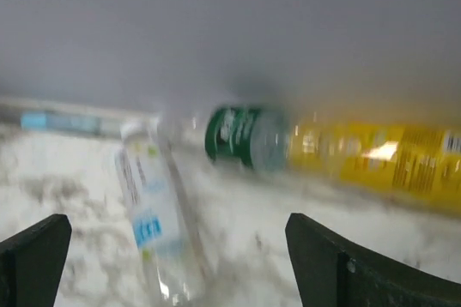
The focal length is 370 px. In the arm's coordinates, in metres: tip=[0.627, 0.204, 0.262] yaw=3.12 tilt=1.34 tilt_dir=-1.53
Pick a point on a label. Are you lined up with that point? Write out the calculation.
Label: at (436, 167)
Going straight down, the gripper lands at: (249, 298)
Error right in the picture ≈ 0.164 m
Error up in the picture ≈ 0.082 m
Picture right, in the arm's axes = (cos(yaw), sin(yaw)) = (cos(3.12), sin(3.12)) = (-1.000, 0.022)
Picture up, in the arm's axes = (-sin(yaw), cos(yaw)) = (-0.022, -1.000)
Move = error right * picture right + error up * picture up = 0.164 * (-1.000, 0.022) + 0.082 * (-0.022, -1.000) = (-0.166, -0.078) m
Goal = tip + move = (0.627, 0.204) + (-0.166, -0.078) = (0.461, 0.126) m
Distance to move = sqrt((-0.166)^2 + (-0.078)^2) = 0.183 m
Lined up (within 0.02 m)? 0.183 >= 0.02, so no
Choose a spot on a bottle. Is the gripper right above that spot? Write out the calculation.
Bottle: at (155, 198)
Going straight down, the gripper lands at: (249, 298)
Error right in the picture ≈ -0.075 m
Error up in the picture ≈ 0.088 m
Picture right, in the arm's axes = (cos(yaw), sin(yaw)) = (cos(3.12), sin(3.12)) = (-1.000, 0.022)
Picture up, in the arm's axes = (-sin(yaw), cos(yaw)) = (-0.022, -1.000)
Move = error right * picture right + error up * picture up = -0.075 * (-1.000, 0.022) + 0.088 * (-0.022, -1.000) = (0.073, -0.090) m
Goal = tip + move = (0.627, 0.204) + (0.073, -0.090) = (0.700, 0.114) m
Distance to move = sqrt(0.073^2 + (-0.090)^2) = 0.116 m
Lined up (within 0.02 m)? 0.116 >= 0.02, so no
